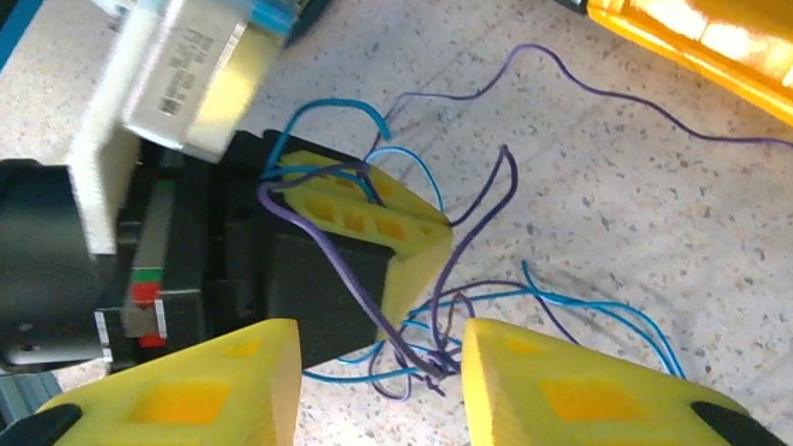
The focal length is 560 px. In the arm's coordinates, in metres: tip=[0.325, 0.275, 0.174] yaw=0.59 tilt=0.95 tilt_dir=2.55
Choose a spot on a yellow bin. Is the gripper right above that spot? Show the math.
Yellow bin: pixel (688, 9)
Spot straight below the gripper: (566, 359)
Offset right in the picture ≈ 0.068 m
Offset up in the picture ≈ 0.114 m
Picture right, in the arm's axes = (cos(yaw), sin(yaw)) = (cos(0.59), sin(0.59)) = (0.831, 0.556)
Picture up, in the arm's axes = (-sin(yaw), cos(yaw)) = (-0.556, 0.831)
Move = offset right × picture right + offset up × picture up = 0.068 × (0.831, 0.556) + 0.114 × (-0.556, 0.831) = (-0.007, 0.133) m
New position = tip + move = (0.325, 0.275) + (-0.007, 0.133) = (0.318, 0.408) m
Length of the move = √((-0.007)² + 0.133²) = 0.133 m
Lined up (within 0.02 m)? 0.133 ≥ 0.02, so no
